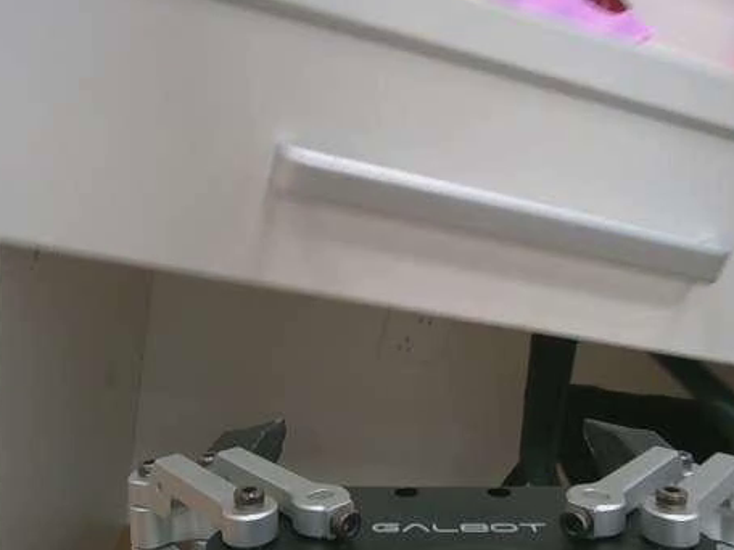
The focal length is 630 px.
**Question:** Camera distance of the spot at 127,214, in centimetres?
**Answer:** 27.2cm from the camera.

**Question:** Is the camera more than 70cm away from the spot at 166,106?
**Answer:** Nope.

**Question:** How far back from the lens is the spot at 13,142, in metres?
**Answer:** It's 0.258m away.

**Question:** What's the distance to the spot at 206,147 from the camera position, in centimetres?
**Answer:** Looks like 26.8cm.

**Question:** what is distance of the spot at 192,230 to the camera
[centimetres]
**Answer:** Somewhere near 28.0cm.

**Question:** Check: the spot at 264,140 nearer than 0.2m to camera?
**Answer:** Nope.

